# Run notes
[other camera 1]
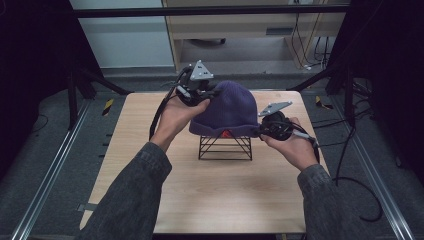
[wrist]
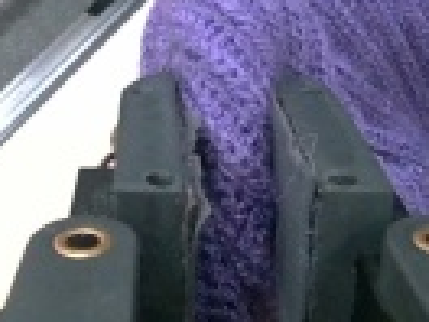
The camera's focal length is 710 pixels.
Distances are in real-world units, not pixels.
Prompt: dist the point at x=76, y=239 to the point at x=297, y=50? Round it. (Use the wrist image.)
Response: 6 cm

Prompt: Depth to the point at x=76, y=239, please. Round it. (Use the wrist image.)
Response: 7 cm

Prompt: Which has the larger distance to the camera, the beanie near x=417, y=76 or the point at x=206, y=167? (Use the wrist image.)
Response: the beanie near x=417, y=76

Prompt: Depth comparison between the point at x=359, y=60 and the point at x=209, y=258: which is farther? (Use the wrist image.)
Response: the point at x=359, y=60

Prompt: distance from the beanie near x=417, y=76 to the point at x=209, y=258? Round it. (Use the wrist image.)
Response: 7 cm

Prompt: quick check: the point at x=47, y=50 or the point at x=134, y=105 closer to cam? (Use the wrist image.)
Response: the point at x=134, y=105

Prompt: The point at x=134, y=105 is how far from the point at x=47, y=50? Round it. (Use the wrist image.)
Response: 135 cm

